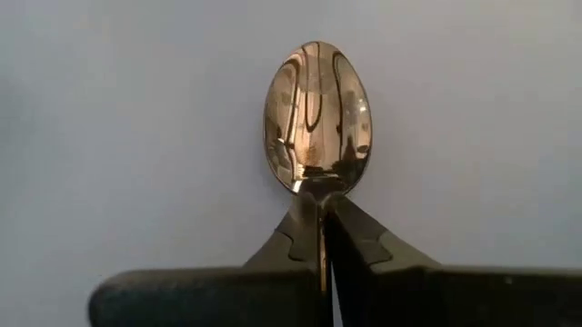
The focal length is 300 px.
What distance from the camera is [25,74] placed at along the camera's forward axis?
15.6 cm

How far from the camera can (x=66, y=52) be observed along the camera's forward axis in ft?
0.549

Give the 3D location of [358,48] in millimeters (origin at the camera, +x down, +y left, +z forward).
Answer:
(-74, -45, 190)

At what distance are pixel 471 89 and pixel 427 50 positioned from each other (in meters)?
0.039

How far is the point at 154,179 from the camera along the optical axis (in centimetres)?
13.1

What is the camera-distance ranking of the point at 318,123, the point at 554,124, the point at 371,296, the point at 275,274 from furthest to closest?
the point at 554,124, the point at 318,123, the point at 371,296, the point at 275,274

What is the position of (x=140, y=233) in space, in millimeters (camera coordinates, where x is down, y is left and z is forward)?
(28, 59, 118)

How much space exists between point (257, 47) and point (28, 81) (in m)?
0.123

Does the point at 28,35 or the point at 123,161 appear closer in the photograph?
the point at 123,161

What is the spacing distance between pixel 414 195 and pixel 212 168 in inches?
3.69

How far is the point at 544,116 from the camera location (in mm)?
171

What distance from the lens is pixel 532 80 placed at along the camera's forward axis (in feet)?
0.615

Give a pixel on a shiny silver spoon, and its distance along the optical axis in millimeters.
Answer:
(316, 118), 116 millimeters

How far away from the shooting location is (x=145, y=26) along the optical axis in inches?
7.24

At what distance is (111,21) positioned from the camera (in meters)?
0.185

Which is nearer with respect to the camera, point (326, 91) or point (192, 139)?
point (326, 91)

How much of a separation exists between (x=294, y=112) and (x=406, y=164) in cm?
6.6

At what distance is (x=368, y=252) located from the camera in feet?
0.215
